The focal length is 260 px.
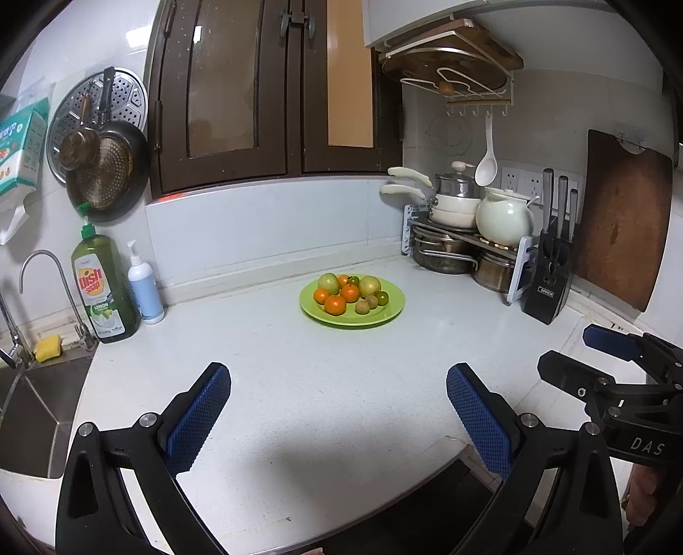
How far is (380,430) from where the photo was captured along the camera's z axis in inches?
11.11

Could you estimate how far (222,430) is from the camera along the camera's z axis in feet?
0.893

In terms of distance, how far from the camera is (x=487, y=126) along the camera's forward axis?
524 millimetres

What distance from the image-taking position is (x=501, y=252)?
52.3cm

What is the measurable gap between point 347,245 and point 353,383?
18.58 inches

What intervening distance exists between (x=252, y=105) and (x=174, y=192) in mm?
303

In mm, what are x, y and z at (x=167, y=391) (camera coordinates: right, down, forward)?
(-263, 156, 317)

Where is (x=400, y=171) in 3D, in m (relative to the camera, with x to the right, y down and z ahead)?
(0.168, -0.326, 0.656)

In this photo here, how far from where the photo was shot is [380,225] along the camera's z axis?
2.572 ft

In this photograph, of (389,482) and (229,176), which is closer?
(389,482)

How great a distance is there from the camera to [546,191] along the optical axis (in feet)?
1.196

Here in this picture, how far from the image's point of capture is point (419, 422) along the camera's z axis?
0.289m

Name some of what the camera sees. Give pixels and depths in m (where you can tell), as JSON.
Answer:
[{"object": "white pump bottle", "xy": [145, 286], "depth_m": 0.439}, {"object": "knife block", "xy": [551, 273], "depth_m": 0.434}, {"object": "pot rack", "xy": [523, 264], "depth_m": 0.489}, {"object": "dish soap bottle", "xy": [105, 286]}, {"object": "green plate", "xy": [393, 310], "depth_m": 0.506}, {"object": "wooden cutting board", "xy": [623, 222]}]

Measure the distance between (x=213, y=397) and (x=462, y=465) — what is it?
0.306 metres

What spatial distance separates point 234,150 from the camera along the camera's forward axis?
0.562 meters

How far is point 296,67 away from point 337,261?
583 millimetres

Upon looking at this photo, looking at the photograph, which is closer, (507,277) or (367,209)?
(507,277)

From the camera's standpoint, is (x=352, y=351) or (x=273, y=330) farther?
(x=273, y=330)
